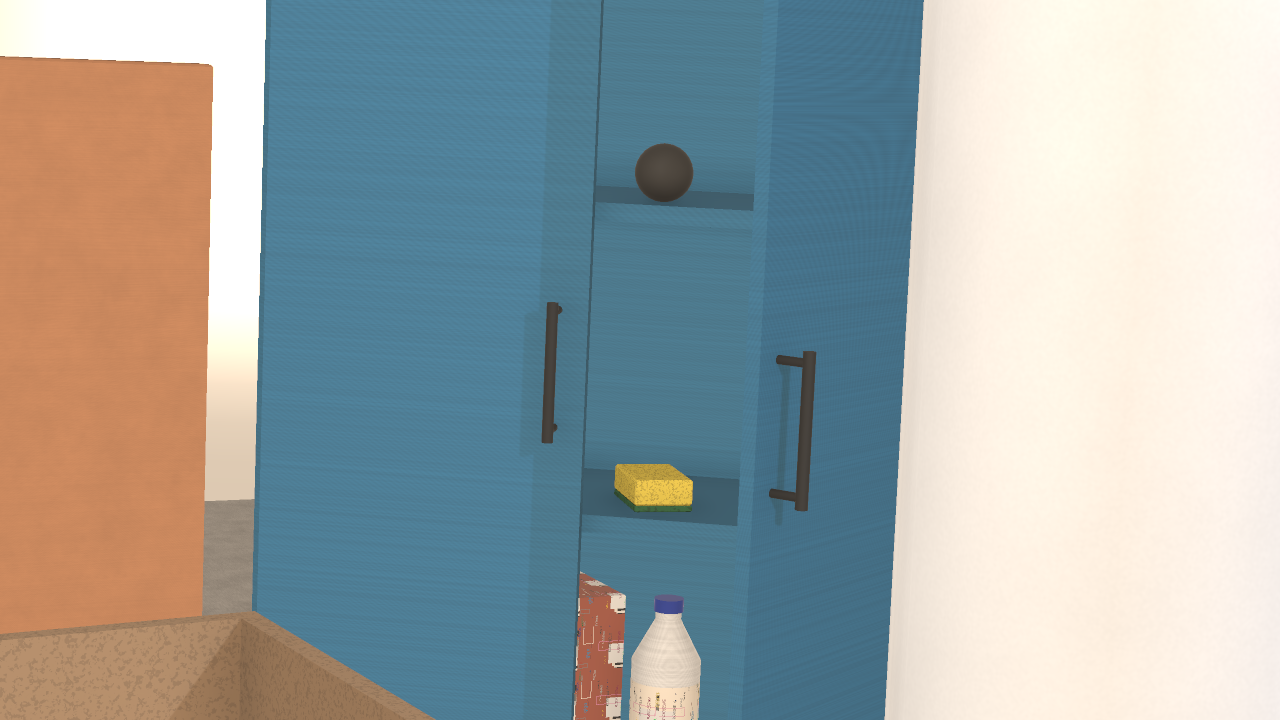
Estimate the distance from the camera to the point at (727,124). (in feet)

8.3

Determine whether the point at (94,454) is positioned at a distance of less than 8 feet from the camera. Answer yes or no.

no

Looking at this photo, is the point at (187,407) or the point at (1018,307) farther from where the picture was taken?

point at (187,407)

From the camera's viewpoint, is the point at (96,529) closer in than the point at (755,618)? Answer yes or no.

no

Estimate the true distance between the point at (96,529) and the point at (727,124). (in feet)

6.1

How much is the distance from the point at (187,407) to the point at (1018,307), in feet?

12.4

